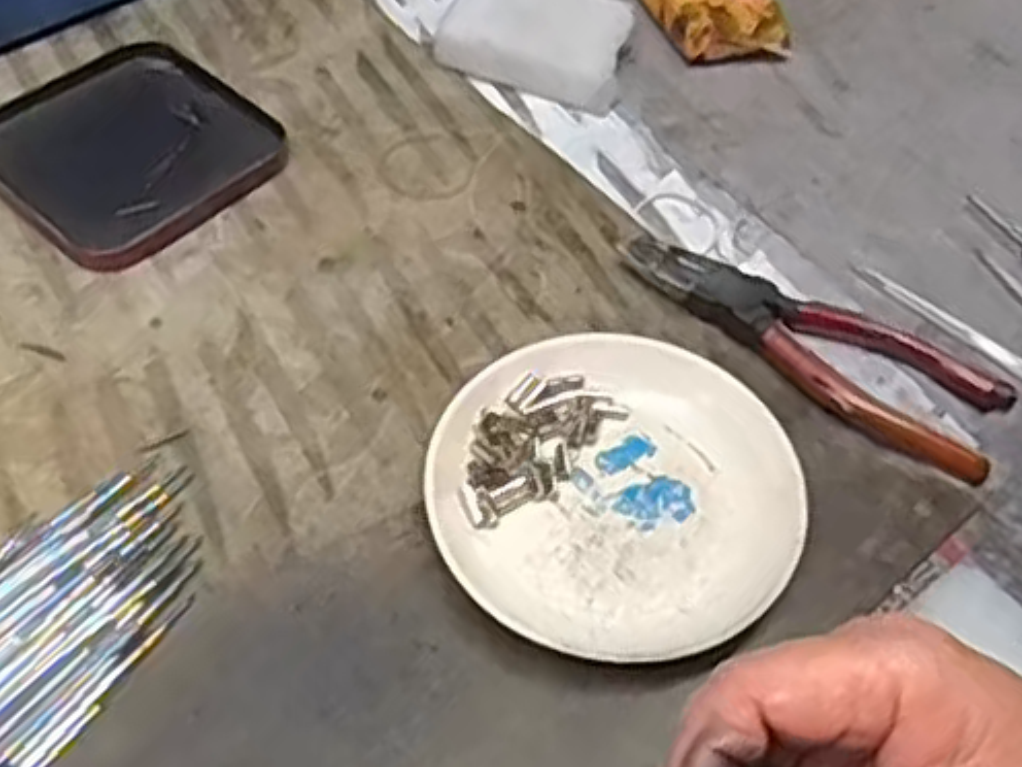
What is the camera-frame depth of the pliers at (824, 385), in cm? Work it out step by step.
Opposite edges: (632, 237), (987, 412)
Actual size parallel to the image plane ≈ 14.8 cm
Apparent size = √((987 - 632)² + (412 - 237)²) = 396 px
Focal length ≈ 1200 px
Depth = focal length × actual size / apparent size = 1200 × 14.8 / 396 = 44.8 cm
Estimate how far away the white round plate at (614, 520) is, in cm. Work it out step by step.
Opposite edges: (422, 503), (809, 505)
Actual size parallel to the image plane ≈ 12.9 cm
Apparent size = √((809 - 422)² + (505 - 503)²) = 387 px
Depth = focal length × actual size / apparent size = 1200 × 12.9 / 387 = 40.0 cm
